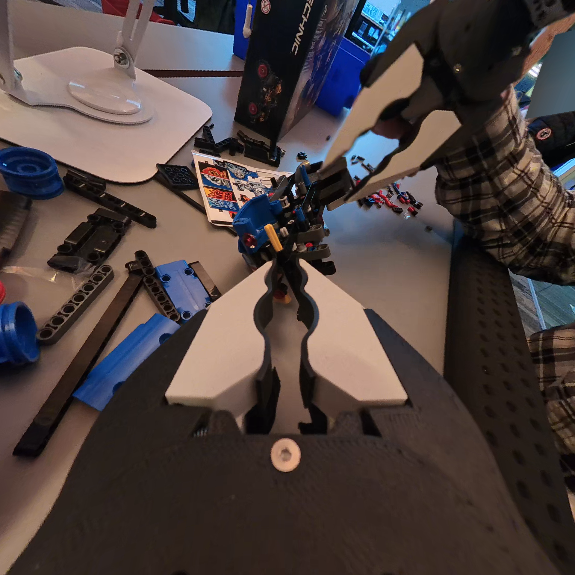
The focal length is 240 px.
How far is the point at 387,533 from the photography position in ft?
0.13

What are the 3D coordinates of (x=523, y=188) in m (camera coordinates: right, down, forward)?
(0.292, -0.123, 0.298)

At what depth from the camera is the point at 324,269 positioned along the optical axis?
0.18 metres

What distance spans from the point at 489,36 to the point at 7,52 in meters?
0.35

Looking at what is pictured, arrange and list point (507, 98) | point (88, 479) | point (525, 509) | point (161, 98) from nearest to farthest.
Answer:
point (88, 479)
point (525, 509)
point (507, 98)
point (161, 98)

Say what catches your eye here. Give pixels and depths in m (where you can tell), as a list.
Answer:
- half-built lego chassis (281, 224)
- desk (388, 279): 0.285 m

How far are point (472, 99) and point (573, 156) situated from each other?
6.845 ft

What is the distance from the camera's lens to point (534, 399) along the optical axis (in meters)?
0.23

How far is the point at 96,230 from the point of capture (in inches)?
6.89

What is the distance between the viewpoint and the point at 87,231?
6.56 inches

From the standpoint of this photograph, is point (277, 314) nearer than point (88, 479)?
No

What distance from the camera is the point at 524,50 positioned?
0.565ft

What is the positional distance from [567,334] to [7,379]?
49.0cm

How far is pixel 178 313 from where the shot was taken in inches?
6.24

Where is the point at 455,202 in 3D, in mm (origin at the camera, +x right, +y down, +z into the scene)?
(240, -121, 343)

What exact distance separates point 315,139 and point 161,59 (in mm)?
268

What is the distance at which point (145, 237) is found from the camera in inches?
7.50

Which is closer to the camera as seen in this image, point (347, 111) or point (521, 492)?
point (521, 492)
